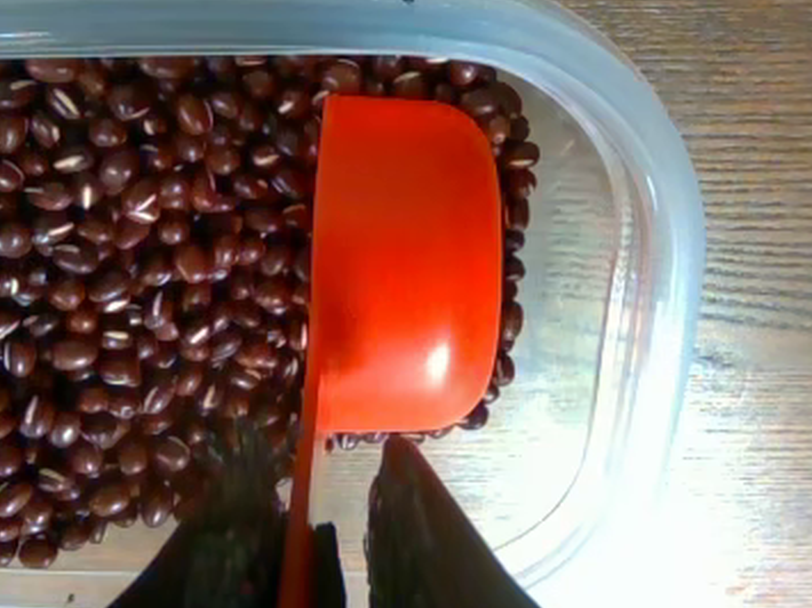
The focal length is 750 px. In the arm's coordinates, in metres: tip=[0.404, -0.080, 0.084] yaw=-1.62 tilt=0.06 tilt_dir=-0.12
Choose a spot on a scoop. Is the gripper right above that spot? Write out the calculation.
Scoop: pixel (410, 234)
Going straight down, the gripper lands at: (333, 394)
Error right in the image ≈ 0.011 m
Error up in the image ≈ 0.023 m
Image right, in the arm's axes = (cos(yaw), sin(yaw)) = (cos(-1.62), sin(-1.62)) = (-0.049, -0.999)
Image up, in the arm's axes = (-sin(yaw), cos(yaw)) = (0.999, -0.049)
Move = error right × image right + error up × image up = 0.011 × (-0.049, -0.999) + 0.023 × (0.999, -0.049) = (0.022, -0.012) m
Goal = tip + move = (0.404, -0.080) + (0.022, -0.012) = (0.426, -0.092) m
Distance to move = √(0.022² + (-0.012)²) = 0.025 m
Lined up (within 0.02 m)? 0.025 ≥ 0.02, so no
